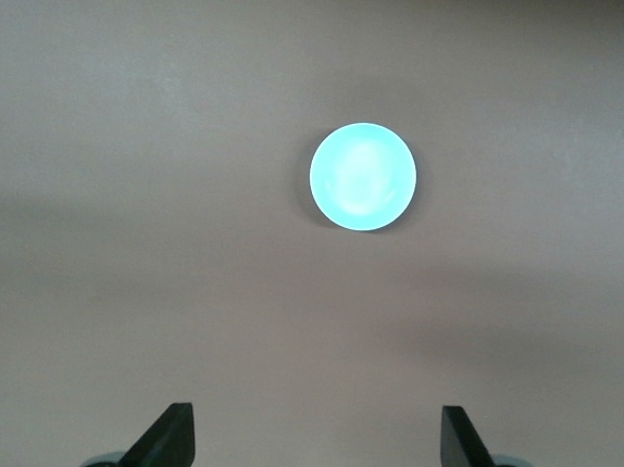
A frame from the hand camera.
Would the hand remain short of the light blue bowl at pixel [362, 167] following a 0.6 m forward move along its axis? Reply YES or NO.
NO.
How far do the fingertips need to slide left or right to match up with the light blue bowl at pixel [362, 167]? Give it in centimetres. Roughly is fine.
right 3
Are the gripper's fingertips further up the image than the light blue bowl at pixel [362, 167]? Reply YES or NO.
NO.
